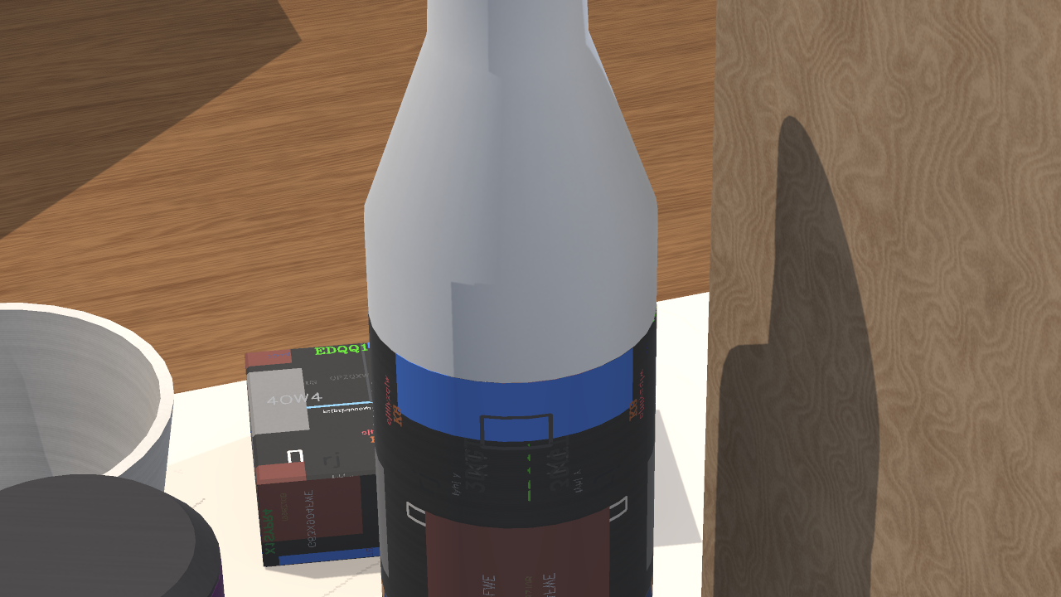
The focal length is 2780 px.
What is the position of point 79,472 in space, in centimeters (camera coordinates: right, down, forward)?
(-10.7, 4.1, 65.9)

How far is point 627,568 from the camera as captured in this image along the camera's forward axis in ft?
1.94

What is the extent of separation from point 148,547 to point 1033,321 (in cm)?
15.8

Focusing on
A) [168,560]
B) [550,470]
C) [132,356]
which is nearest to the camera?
[168,560]

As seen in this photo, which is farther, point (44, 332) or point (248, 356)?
point (248, 356)

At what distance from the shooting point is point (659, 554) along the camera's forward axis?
2.282 feet

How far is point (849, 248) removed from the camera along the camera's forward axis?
21.21 inches

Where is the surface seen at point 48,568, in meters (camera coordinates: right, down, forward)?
(-0.082, 0.046, 0.472)

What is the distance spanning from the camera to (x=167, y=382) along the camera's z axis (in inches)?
24.44

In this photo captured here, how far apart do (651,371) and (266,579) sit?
0.15m

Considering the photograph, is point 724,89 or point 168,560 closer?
point 168,560

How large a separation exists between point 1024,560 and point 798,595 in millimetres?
100

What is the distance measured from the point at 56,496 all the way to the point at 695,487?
26.3cm

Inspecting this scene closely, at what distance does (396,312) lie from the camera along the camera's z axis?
1.829 feet

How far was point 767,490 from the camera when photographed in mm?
599

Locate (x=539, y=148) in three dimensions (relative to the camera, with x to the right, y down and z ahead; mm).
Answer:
(2, -29, 537)

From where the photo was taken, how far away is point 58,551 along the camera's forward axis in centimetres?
47.6

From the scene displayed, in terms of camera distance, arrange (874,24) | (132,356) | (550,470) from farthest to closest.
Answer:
(132,356), (550,470), (874,24)

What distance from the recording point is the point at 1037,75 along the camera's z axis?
0.46m

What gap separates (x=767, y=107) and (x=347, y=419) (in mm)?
185

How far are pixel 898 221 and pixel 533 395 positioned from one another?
0.08 meters

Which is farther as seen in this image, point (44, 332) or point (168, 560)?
point (44, 332)

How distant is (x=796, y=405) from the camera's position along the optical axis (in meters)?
0.58
